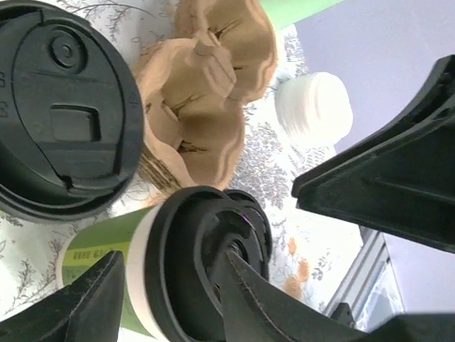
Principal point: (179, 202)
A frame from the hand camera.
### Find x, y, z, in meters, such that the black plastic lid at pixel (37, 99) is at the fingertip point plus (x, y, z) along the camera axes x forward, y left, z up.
(-0.005, 0.049, 0.056)

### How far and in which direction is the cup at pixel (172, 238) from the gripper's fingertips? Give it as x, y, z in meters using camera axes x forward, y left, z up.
(0.040, 0.001, 0.002)

